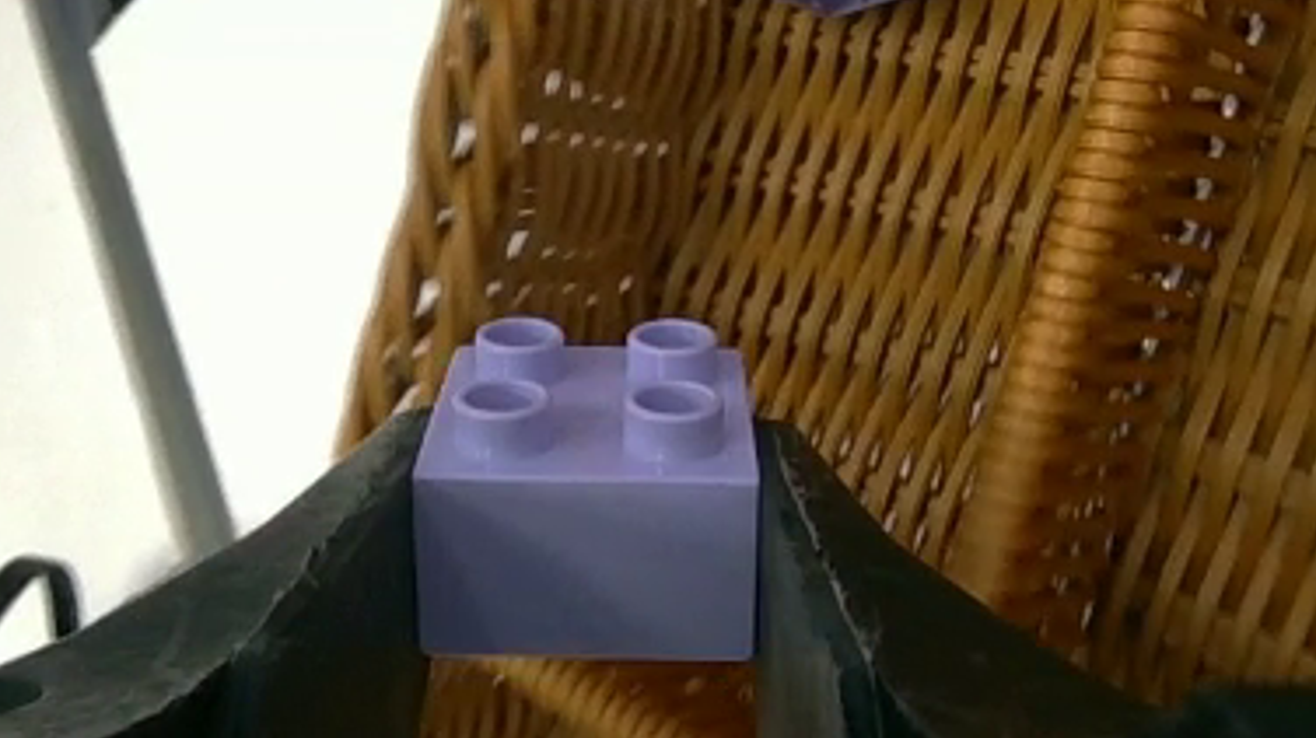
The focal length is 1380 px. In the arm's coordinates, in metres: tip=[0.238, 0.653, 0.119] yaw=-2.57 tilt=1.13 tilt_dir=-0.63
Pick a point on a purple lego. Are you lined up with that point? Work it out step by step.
Purple lego: at (582, 473)
Spot straight below the gripper: (942, 448)
Offset right in the image ≈ 0.016 m (measured in the arm's xy plane; from this camera angle, the point appears left of the landing spot)
Offset up in the image ≈ -0.003 m
Image right, in the arm's axes = (cos(yaw), sin(yaw)) = (cos(-2.57), sin(-2.57)) = (-0.841, -0.541)
Image up, in the arm's axes = (-sin(yaw), cos(yaw)) = (0.541, -0.841)
Move = offset right × image right + offset up × image up = 0.016 × (-0.841, -0.541) + (-0.003) × (0.541, -0.841) = (-0.015, -0.006) m
Goal = tip + move = (0.238, 0.653) + (-0.015, -0.006) = (0.223, 0.647) m
Distance to move = √((-0.015)² + (-0.006)²) = 0.016 m
Lined up (within 0.02 m)? 0.016 < 0.02, so yes
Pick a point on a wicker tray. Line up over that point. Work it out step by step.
Wicker tray: at (1142, 250)
Spot straight below the gripper: (942, 448)
Offset right in the image ≈ 0.043 m
Offset up in the image ≈ 0.023 m
Image right, in the arm's axes = (cos(yaw), sin(yaw)) = (cos(-2.57), sin(-2.57)) = (-0.841, -0.541)
Image up, in the arm's axes = (-sin(yaw), cos(yaw)) = (0.541, -0.841)
Move = offset right × image right + offset up × image up = 0.043 × (-0.841, -0.541) + 0.023 × (0.541, -0.841) = (-0.024, -0.043) m
Goal = tip + move = (0.238, 0.653) + (-0.024, -0.043) = (0.214, 0.610) m
Distance to move = √((-0.024)² + (-0.043)²) = 0.049 m
Lined up before moving (within 0.02 m)? 0.049 ≥ 0.02, so no
